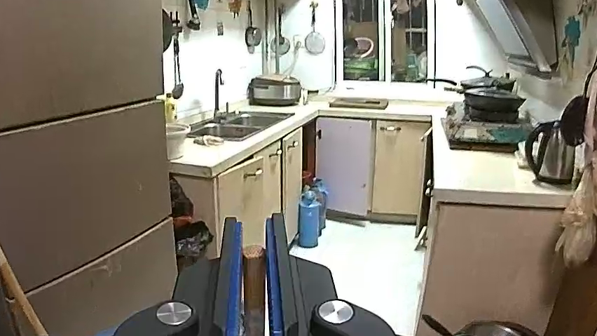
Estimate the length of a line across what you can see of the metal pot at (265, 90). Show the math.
Real size ≈ 38.3 cm
Opposite edges: (248, 90), (301, 90)
Size in the image = 301 − 248 = 53 px
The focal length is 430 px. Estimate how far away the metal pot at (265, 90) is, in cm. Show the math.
Depth = focal length × real size ÷ size in the image = 430 × 38.3 ÷ 53 = 310.7 cm
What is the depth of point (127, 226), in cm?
105.5
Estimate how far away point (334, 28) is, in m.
3.29
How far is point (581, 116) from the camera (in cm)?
94.3
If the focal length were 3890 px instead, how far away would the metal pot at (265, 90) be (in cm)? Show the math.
Depth = focal length × real size ÷ size in the image = 3890 × 38.3 ÷ 53 = 2811.1 cm
